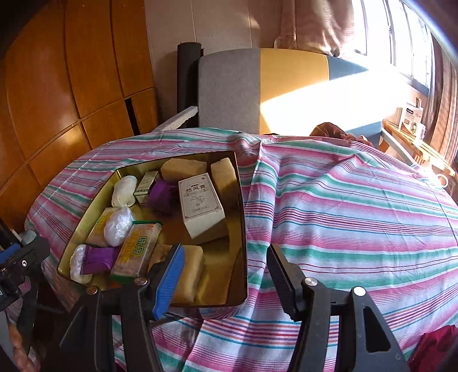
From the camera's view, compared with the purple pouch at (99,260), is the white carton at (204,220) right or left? right
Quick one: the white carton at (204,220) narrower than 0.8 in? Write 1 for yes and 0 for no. 0
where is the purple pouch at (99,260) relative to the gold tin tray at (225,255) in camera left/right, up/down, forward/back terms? left 7.0 in, down 0.4 in and back 1.5 in
